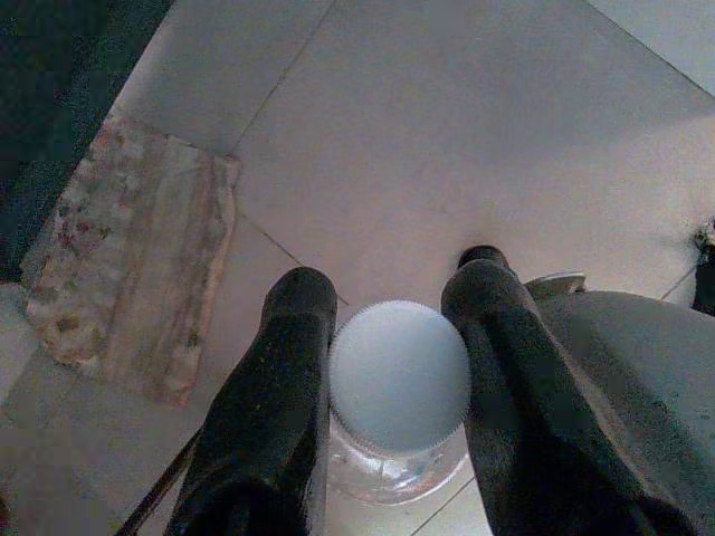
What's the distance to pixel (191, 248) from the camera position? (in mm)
around 663 mm
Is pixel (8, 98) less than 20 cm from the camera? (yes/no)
no
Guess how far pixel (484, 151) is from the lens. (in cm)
around 56.9 cm
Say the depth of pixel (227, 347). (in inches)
around 27.0 in
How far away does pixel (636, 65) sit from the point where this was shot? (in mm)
around 523 mm
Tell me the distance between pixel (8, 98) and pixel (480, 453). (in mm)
around 684 mm
